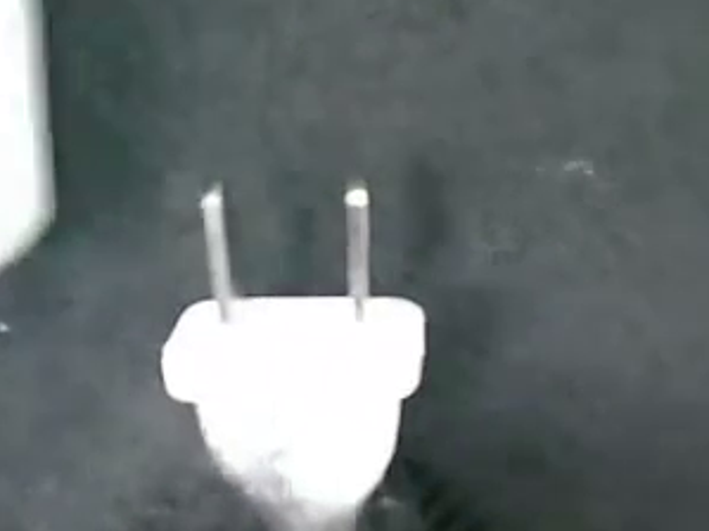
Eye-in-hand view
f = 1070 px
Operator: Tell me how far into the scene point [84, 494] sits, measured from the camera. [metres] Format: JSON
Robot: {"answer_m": 0.125}
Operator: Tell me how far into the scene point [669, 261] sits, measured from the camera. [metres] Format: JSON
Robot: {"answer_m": 0.112}
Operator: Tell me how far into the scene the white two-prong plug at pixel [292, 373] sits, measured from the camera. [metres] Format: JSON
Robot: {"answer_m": 0.104}
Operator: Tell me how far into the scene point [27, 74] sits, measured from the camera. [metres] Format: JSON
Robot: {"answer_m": 0.100}
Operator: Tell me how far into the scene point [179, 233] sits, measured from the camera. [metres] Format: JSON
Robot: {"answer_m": 0.114}
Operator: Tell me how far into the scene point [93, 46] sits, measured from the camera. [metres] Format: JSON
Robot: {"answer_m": 0.108}
